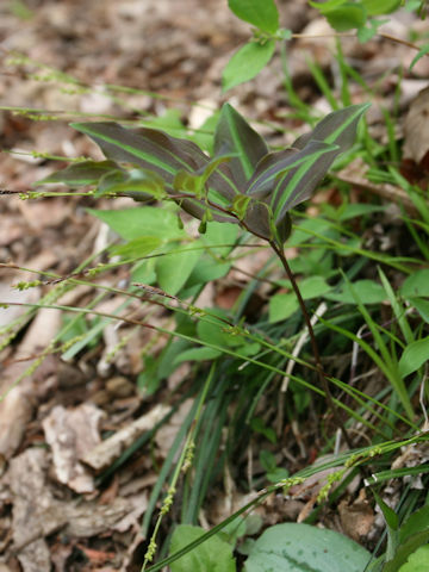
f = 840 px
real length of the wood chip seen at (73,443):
59 mm
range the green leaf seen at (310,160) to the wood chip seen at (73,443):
307 mm
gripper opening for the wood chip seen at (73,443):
38 mm
